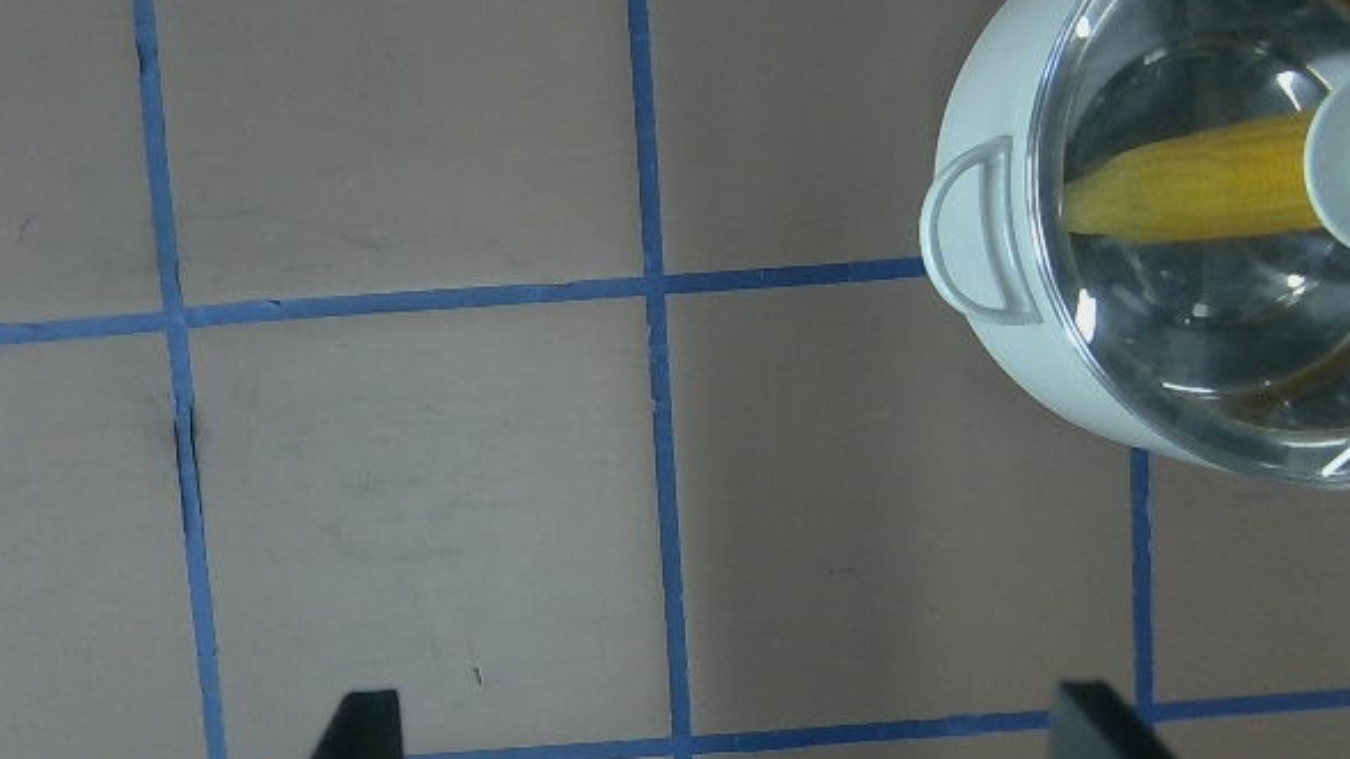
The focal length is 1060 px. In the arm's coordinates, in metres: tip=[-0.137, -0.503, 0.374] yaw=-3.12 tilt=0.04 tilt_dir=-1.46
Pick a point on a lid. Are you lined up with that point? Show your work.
Lid: pixel (1202, 90)
Going straight down, the gripper lands at: (662, 393)
Gap right in the picture: about 0.249 m
Gap up in the picture: about 0.145 m
Picture right, in the arm's axes = (cos(yaw), sin(yaw)) = (cos(-3.12), sin(-3.12)) = (-1.000, -0.022)
Picture up, in the arm's axes = (-sin(yaw), cos(yaw)) = (0.022, -1.000)
Move = gap right * picture right + gap up * picture up = 0.249 * (-1.000, -0.022) + 0.145 * (0.022, -1.000) = (-0.246, -0.150) m
Target = tip + move = (-0.137, -0.503) + (-0.246, -0.150) = (-0.383, -0.653) m
Distance to move = sqrt((-0.246)^2 + (-0.150)^2) = 0.288 m
Lined up (within 0.02 m)? 0.288 >= 0.02, so no
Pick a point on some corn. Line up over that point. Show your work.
Corn: pixel (1227, 182)
Going straight down, the gripper lands at: (662, 393)
Gap right in the picture: about 0.231 m
Gap up in the picture: about 0.098 m
Picture right, in the arm's axes = (cos(yaw), sin(yaw)) = (cos(-3.12), sin(-3.12)) = (-1.000, -0.022)
Picture up, in the arm's axes = (-sin(yaw), cos(yaw)) = (0.022, -1.000)
Move = gap right * picture right + gap up * picture up = 0.231 * (-1.000, -0.022) + 0.098 * (0.022, -1.000) = (-0.229, -0.103) m
Target = tip + move = (-0.137, -0.503) + (-0.229, -0.103) = (-0.366, -0.606) m
Distance to move = sqrt((-0.229)^2 + (-0.103)^2) = 0.251 m
Lined up before moving (within 0.02 m)? 0.251 >= 0.02, so no
